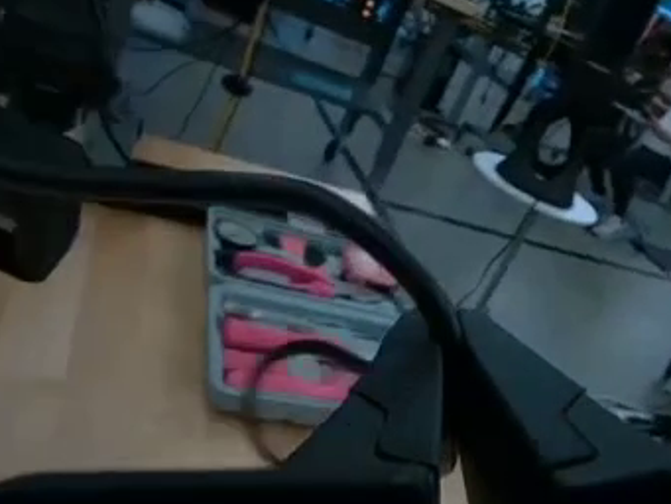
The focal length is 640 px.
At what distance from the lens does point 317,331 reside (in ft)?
1.700

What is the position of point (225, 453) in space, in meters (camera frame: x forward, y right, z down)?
(0.407, -0.067, 0.125)

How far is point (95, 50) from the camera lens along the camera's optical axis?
0.530m

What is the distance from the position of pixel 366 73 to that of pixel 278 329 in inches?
109.64

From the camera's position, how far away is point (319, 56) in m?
3.281

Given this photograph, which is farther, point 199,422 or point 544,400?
point 199,422

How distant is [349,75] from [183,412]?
284.7 centimetres

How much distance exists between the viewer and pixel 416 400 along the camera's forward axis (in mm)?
72

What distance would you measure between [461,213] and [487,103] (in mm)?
1333

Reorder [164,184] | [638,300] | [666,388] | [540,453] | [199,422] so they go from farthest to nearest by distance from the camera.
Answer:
[638,300]
[666,388]
[199,422]
[164,184]
[540,453]

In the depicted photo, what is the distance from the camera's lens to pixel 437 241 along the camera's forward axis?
2.890 metres

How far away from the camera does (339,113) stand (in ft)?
11.862

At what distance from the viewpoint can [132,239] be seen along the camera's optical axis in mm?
566

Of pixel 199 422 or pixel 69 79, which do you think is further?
pixel 69 79

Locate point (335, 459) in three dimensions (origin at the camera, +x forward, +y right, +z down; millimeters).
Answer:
(61, 0, 19)

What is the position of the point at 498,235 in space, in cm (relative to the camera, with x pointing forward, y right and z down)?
(325.5, 84.8, -8.6)

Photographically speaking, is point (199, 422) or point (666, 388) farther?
point (666, 388)

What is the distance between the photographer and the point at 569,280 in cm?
313.6

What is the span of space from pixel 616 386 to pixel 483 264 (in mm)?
783

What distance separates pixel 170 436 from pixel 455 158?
388.8 cm

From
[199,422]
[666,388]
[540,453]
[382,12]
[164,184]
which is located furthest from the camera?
[382,12]

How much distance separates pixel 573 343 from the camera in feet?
8.400

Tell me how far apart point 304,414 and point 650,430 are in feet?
6.808
